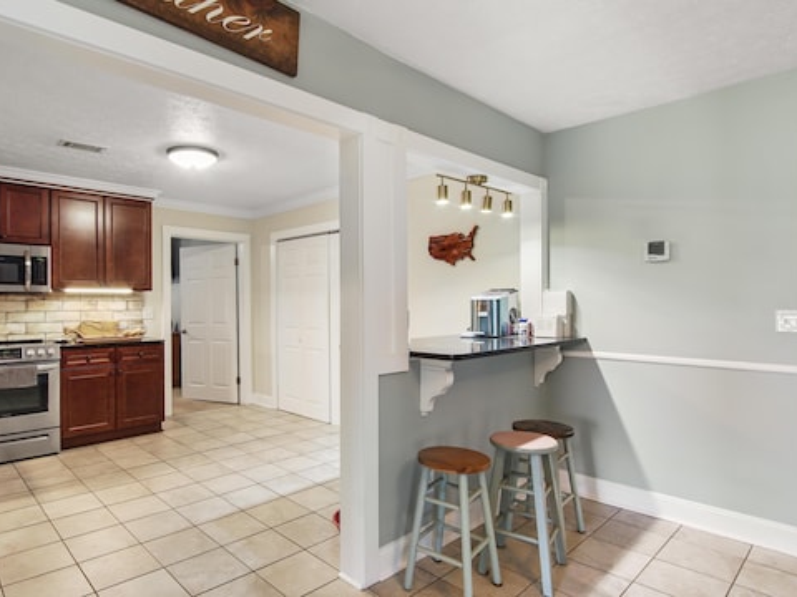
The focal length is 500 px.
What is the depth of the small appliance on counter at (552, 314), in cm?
331.8
